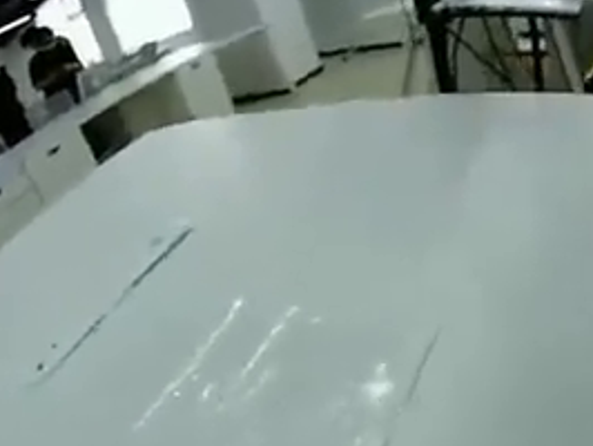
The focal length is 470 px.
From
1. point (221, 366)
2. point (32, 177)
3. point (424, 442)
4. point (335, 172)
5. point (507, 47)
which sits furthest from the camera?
point (507, 47)

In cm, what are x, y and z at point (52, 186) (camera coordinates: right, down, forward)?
(-129.8, -23.4, 228.2)

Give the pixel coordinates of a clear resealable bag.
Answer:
[286, 393]

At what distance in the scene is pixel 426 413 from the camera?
282 millimetres

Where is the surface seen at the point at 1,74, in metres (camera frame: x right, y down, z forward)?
(-2.885, -1.562, 3.833)

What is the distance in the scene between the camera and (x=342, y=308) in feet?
1.308

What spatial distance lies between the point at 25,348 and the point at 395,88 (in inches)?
135.65

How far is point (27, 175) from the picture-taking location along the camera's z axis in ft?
7.122

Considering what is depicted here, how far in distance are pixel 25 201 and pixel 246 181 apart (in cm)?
195.2

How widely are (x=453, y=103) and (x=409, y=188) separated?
295 mm

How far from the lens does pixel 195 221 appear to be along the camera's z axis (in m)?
0.654

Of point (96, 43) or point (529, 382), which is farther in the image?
point (96, 43)

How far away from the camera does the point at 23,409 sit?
419mm

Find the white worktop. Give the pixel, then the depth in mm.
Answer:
[487, 204], 466 mm

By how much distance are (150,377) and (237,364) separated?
0.293ft

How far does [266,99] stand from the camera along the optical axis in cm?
448.4

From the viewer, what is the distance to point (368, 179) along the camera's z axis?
0.593 meters

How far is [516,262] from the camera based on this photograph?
1.237 feet

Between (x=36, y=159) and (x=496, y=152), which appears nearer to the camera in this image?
(x=496, y=152)
